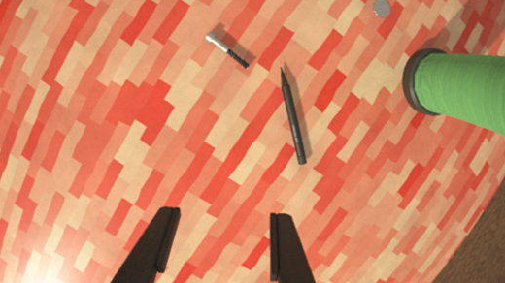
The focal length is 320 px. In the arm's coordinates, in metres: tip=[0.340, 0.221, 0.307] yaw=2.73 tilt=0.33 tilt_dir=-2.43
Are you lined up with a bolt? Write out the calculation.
Bolt: at (225, 48)
Going straight down, the gripper lands at: (214, 119)
Gap right in the picture ≈ 0.010 m
Gap up in the picture ≈ 0.079 m
Picture right, in the arm's axes = (cos(yaw), sin(yaw)) = (cos(2.73), sin(2.73)) = (-0.916, 0.400)
Picture up, in the arm's axes = (-sin(yaw), cos(yaw)) = (-0.400, -0.916)
Move = gap right × picture right + gap up × picture up = 0.010 × (-0.916, 0.400) + 0.079 × (-0.400, -0.916) = (-0.041, -0.068) m
Goal = tip + move = (0.340, 0.221) + (-0.041, -0.068) = (0.299, 0.153) m
Length of the move = √((-0.041)² + (-0.068)²) = 0.079 m
Lined up (within 0.02 m)? 0.079 ≥ 0.02, so no
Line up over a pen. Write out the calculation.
Pen: at (292, 119)
Going straight down, the gripper lands at: (214, 119)
Gap right in the picture ≈ 0.089 m
Gap up in the picture ≈ 0.003 m
Picture right, in the arm's axes = (cos(yaw), sin(yaw)) = (cos(2.73), sin(2.73)) = (-0.916, 0.400)
Picture up, in the arm's axes = (-sin(yaw), cos(yaw)) = (-0.400, -0.916)
Move = gap right × picture right + gap up × picture up = 0.089 × (-0.916, 0.400) + 0.003 × (-0.400, -0.916) = (-0.083, 0.033) m
Goal = tip + move = (0.340, 0.221) + (-0.083, 0.033) = (0.257, 0.254) m
Length of the move = √((-0.083)² + 0.033²) = 0.089 m
Lined up already (within 0.02 m)? 0.089 ≥ 0.02, so no
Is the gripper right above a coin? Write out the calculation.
Coin: at (381, 8)
Going straight down, the gripper lands at: (214, 119)
Gap right in the picture ≈ 0.199 m
Gap up in the picture ≈ 0.149 m
Picture right, in the arm's axes = (cos(yaw), sin(yaw)) = (cos(2.73), sin(2.73)) = (-0.916, 0.400)
Picture up, in the arm's axes = (-sin(yaw), cos(yaw)) = (-0.400, -0.916)
Move = gap right × picture right + gap up × picture up = 0.199 × (-0.916, 0.400) + 0.149 × (-0.400, -0.916) = (-0.242, -0.057) m
Goal = tip + move = (0.340, 0.221) + (-0.242, -0.057) = (0.098, 0.164) m
Length of the move = √((-0.242)² + (-0.057)²) = 0.249 m
Lined up (within 0.02 m)? 0.249 ≥ 0.02, so no
